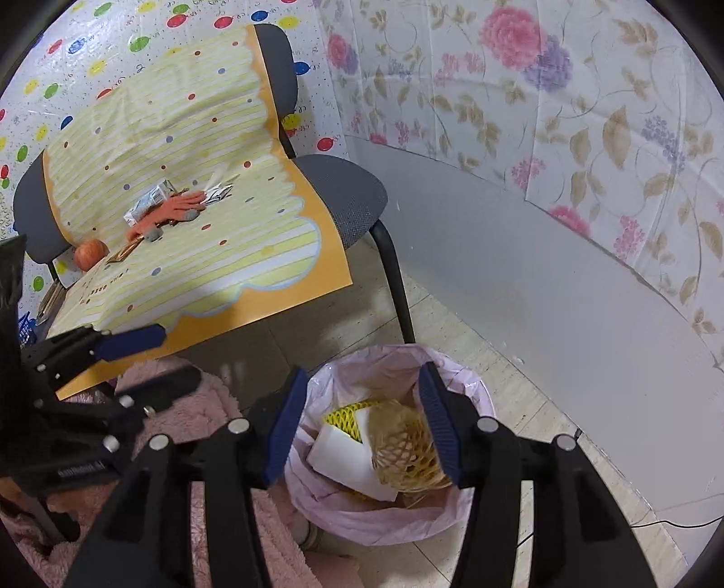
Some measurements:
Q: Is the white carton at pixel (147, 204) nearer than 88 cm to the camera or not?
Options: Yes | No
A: Yes
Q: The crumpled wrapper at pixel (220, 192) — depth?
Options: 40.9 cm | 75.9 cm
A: 40.9 cm
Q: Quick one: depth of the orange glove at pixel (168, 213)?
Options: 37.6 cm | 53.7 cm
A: 37.6 cm
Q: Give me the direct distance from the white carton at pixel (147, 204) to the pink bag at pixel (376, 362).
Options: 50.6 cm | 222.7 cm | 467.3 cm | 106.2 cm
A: 50.6 cm
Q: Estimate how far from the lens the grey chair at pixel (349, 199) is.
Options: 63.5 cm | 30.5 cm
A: 30.5 cm
